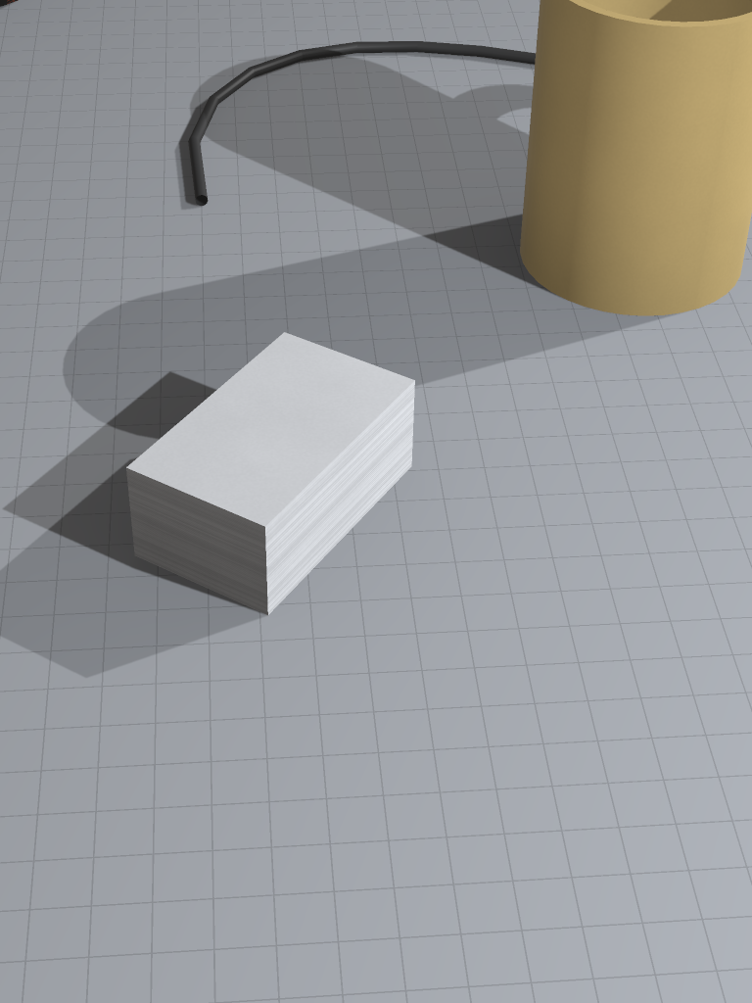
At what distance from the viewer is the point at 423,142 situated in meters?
0.583

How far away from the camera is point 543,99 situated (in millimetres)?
485

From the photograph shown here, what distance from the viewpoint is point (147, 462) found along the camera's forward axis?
40.5 cm

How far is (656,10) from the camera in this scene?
0.512 m

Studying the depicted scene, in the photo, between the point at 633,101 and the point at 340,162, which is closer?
the point at 633,101

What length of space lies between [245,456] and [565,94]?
5.79 inches

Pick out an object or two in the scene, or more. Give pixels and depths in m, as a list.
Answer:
- block (271, 470): 0.403 m

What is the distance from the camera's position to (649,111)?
1.519 ft

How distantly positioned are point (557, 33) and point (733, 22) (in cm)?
4.8

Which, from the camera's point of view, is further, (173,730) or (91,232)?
(91,232)

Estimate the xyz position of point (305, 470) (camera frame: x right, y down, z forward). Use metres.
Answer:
(-0.017, -0.007, 0.403)

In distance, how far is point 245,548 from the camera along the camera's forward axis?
1.299 feet

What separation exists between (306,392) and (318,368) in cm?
1.0

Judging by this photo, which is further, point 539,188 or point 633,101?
point 539,188

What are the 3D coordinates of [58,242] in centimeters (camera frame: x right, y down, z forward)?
(-9.7, -7.9, 53.0)

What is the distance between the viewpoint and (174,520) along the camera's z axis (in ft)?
1.327

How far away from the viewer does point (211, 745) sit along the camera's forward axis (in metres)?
0.374

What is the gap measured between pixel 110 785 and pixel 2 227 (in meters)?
0.232
